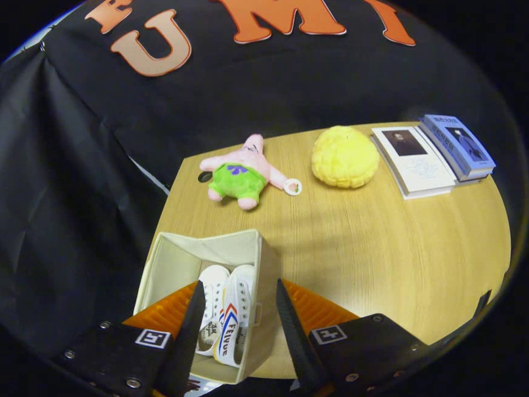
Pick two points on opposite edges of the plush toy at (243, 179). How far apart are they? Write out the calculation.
Real size ≈ 20.1 cm
Opposite edges: (209, 197), (272, 165)
Size in the image = √((272 - 209)² + (197 - 165)²) = 71 px
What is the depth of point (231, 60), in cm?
48.2
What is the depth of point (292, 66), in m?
0.469
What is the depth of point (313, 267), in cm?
39.0
